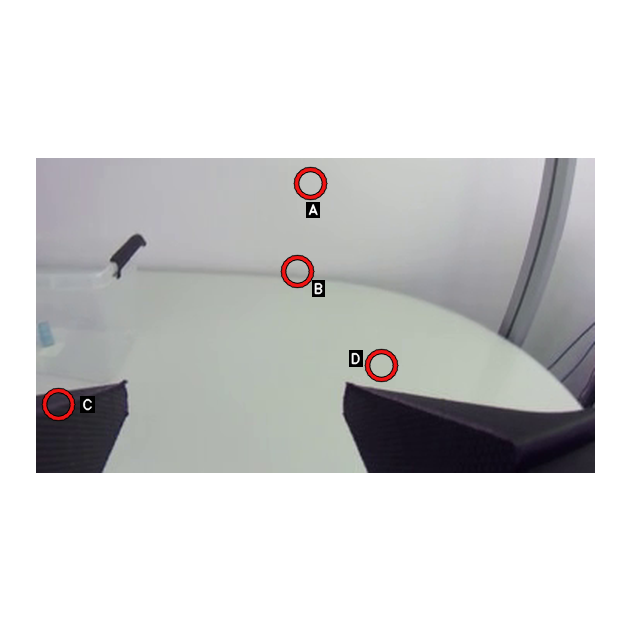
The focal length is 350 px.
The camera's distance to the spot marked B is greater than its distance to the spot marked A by 107 mm.
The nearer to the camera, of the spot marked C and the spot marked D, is the spot marked C.
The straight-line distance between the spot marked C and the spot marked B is 757 mm.
